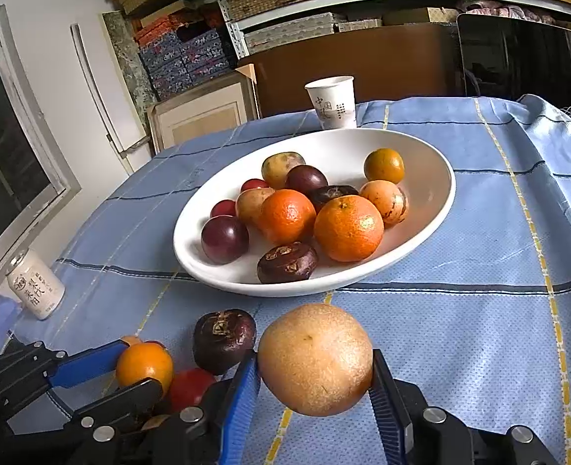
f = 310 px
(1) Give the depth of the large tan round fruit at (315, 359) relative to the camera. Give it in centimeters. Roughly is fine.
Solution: 10
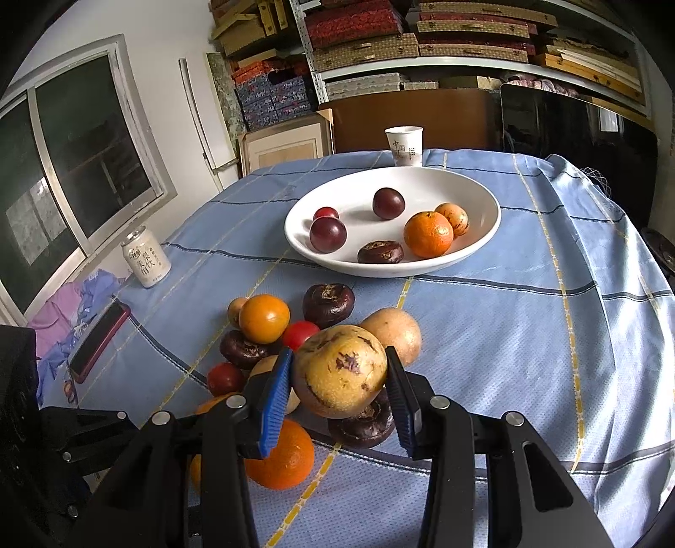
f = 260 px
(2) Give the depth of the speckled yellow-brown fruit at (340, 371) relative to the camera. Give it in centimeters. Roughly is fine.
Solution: 10
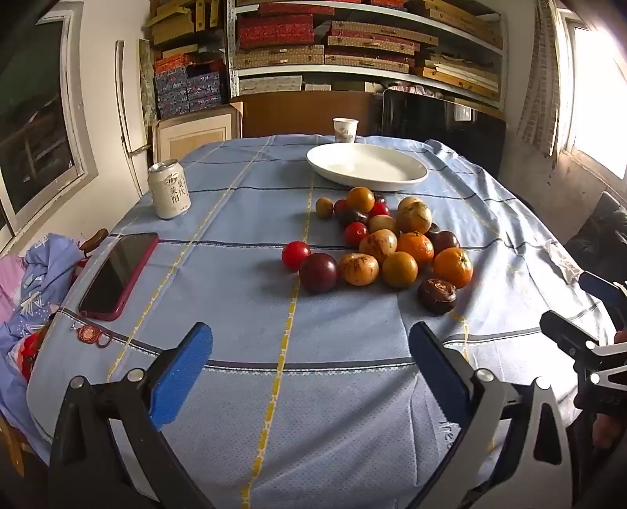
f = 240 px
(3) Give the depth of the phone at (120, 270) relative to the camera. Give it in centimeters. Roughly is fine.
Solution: 25
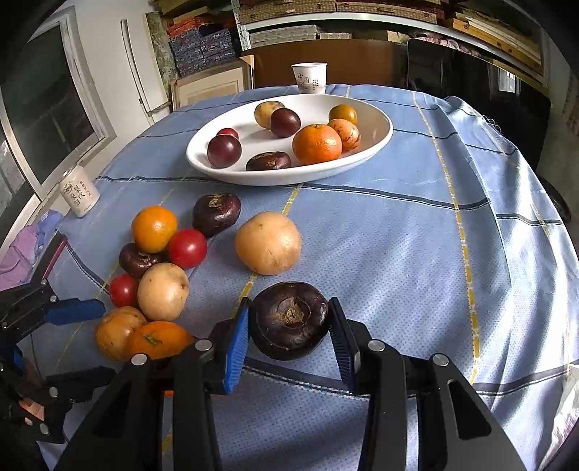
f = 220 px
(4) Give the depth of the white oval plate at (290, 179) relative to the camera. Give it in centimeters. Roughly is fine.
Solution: 18
